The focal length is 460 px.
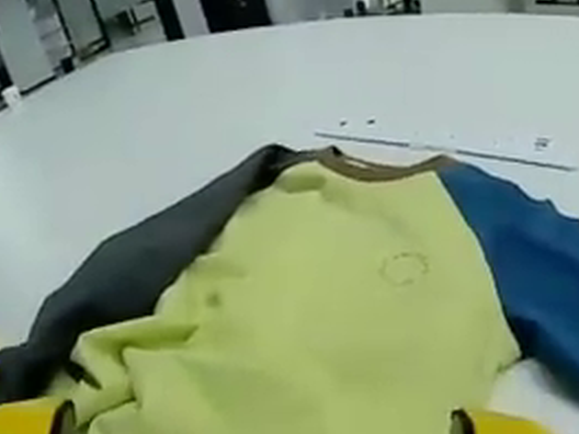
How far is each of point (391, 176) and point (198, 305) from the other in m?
0.194

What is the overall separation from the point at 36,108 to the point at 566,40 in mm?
1390

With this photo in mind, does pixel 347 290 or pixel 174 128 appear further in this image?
pixel 174 128

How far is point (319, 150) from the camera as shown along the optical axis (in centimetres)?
47.6

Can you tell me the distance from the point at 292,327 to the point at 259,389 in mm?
53

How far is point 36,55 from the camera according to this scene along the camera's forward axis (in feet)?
16.686

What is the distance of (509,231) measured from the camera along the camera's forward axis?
0.994ft

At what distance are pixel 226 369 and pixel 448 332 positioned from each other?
127mm

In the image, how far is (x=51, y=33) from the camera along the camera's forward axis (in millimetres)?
5164

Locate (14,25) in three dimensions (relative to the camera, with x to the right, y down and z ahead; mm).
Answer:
(-3530, -2461, 4818)

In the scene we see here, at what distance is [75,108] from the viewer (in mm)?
1050

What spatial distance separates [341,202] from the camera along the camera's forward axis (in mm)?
383

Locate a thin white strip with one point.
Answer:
(439, 150)

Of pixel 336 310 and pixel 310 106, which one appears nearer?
pixel 336 310

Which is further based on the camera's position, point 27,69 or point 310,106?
point 27,69

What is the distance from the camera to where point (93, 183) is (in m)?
0.588

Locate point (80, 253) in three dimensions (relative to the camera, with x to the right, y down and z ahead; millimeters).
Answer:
(-214, 39, 440)

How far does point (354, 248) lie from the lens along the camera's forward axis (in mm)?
335
